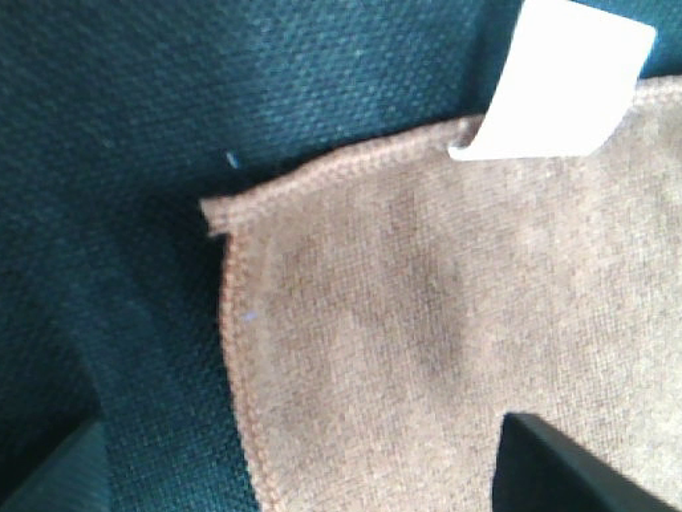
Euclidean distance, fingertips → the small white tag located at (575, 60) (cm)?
9.1 cm
